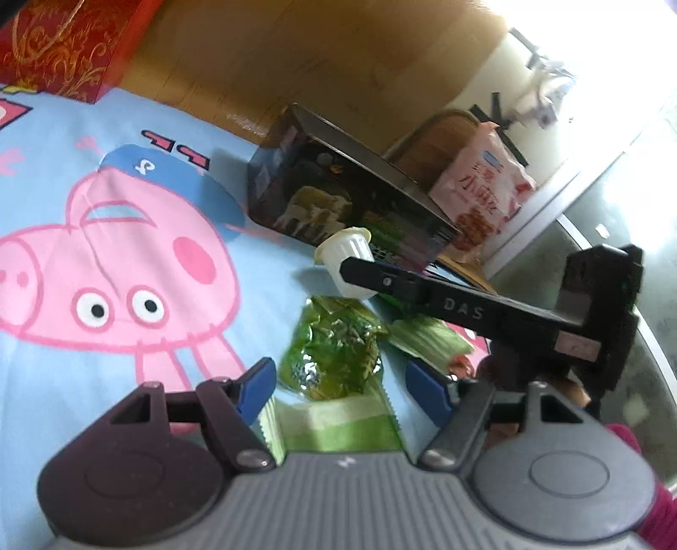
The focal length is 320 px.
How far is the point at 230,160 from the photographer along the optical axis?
28.5 centimetres

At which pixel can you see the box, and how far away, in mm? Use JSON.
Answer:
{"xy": [339, 191], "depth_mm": 238}

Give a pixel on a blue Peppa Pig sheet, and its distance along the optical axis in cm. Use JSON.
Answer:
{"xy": [106, 254], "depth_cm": 13.0}

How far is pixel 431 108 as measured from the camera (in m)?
0.399

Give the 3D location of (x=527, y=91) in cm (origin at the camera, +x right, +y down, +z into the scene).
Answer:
(32.9, -36.3, 41.8)

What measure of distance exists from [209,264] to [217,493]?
0.500 ft

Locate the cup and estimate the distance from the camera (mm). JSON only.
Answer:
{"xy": [343, 247], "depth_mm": 219}

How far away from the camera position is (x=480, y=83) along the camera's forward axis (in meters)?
0.407

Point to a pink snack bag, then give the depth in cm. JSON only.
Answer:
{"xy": [482, 191], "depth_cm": 45.7}

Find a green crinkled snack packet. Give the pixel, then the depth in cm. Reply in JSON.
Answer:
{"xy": [334, 351], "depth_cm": 18.4}

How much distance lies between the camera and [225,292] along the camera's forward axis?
17.3cm

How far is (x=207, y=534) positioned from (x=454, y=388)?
3.41 inches

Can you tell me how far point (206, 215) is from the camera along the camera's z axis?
20.4 centimetres

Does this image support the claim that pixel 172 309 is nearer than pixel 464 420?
No

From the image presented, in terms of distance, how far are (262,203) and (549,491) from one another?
241 millimetres

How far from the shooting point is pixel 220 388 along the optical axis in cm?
9.1

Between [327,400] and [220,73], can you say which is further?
[220,73]

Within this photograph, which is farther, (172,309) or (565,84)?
(565,84)

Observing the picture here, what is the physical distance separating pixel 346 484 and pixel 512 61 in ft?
1.997

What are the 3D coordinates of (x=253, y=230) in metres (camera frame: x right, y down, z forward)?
(-0.071, -0.046, 0.231)

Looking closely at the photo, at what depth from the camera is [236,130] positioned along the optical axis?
34.6cm

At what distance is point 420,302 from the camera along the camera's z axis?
17.2 cm
